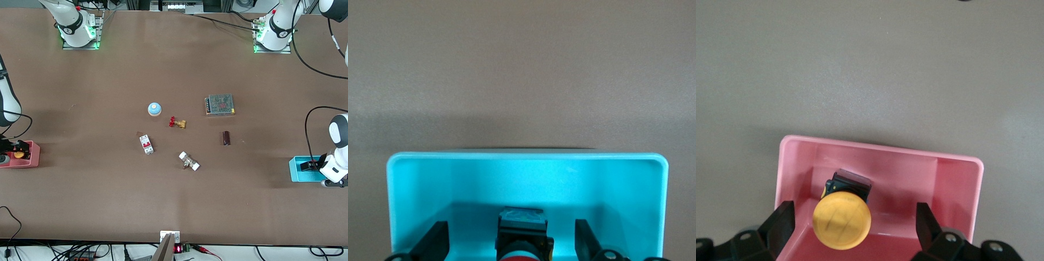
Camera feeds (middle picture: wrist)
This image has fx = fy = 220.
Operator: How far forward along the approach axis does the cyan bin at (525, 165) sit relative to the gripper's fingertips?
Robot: Around 3.1 cm.
